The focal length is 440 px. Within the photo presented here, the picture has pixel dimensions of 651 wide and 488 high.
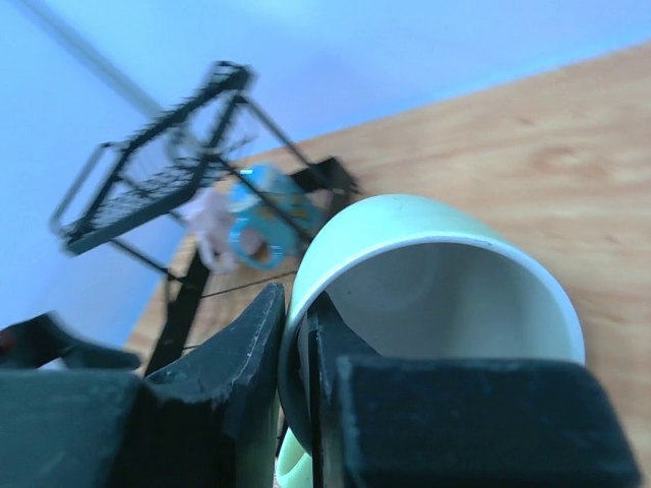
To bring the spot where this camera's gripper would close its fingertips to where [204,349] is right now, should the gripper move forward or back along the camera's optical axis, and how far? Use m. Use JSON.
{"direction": "back", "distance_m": 0.060}

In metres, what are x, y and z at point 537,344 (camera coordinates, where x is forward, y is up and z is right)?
(0.145, -0.033, 0.070)

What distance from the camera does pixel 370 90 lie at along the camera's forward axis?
0.702 m

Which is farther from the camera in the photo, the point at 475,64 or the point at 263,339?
the point at 475,64

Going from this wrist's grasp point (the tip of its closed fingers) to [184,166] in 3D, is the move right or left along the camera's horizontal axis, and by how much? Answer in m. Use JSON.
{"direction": "left", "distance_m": 0.133}

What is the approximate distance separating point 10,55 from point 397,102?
2.313 feet

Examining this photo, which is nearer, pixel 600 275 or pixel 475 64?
pixel 600 275

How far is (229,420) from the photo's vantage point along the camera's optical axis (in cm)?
6.3

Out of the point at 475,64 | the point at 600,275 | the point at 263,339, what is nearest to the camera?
the point at 263,339

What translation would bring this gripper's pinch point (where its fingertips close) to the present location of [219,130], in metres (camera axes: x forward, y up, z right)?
(0.300, 0.135, -0.101)

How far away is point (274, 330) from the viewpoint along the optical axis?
11.0cm

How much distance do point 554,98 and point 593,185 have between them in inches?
5.94

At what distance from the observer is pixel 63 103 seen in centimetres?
83.5

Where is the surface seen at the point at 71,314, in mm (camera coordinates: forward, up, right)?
(831, -138, -494)

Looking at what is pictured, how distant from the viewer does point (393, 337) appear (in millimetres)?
198

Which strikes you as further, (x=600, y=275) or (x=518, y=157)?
(x=518, y=157)

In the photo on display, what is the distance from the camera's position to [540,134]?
50.5 cm

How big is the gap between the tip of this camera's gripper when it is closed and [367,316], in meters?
0.064

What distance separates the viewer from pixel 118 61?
0.866 m

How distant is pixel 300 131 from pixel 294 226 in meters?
0.380

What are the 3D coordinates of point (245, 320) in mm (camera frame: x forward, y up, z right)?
(106, -19, -20)

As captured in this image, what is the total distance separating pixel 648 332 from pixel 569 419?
38.3 cm

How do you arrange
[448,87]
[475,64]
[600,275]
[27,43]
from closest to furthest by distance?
[600,275] < [475,64] < [448,87] < [27,43]

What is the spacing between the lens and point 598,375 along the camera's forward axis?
1.113 ft

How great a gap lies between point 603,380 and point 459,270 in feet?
0.745

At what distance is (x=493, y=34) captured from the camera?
1.801 feet

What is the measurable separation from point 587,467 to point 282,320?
9.8 centimetres
